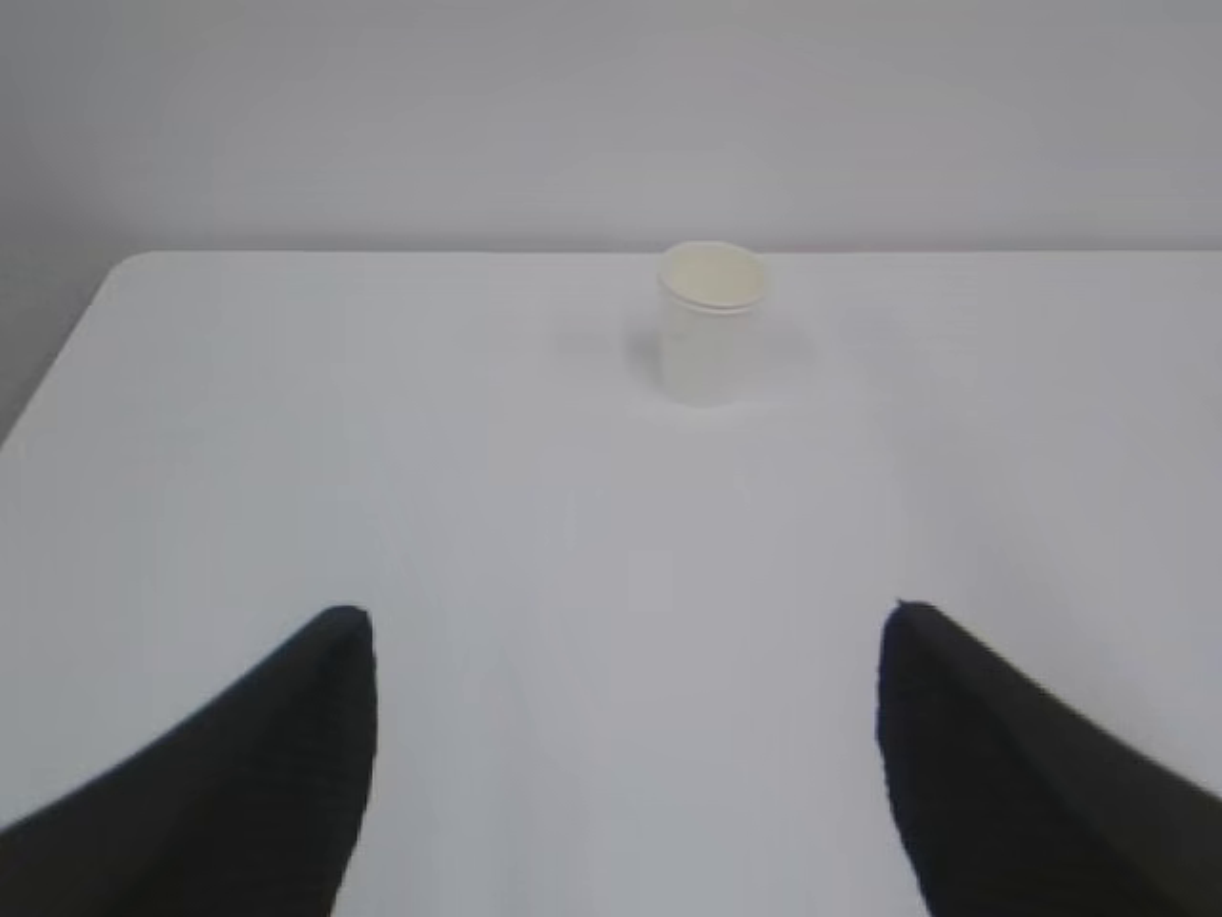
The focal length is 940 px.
1. Jaw opening for the cup located at (715,285)?
56 mm.
2. Estimate the physical length of the cup located at (715,285) from the picture.
106 mm.
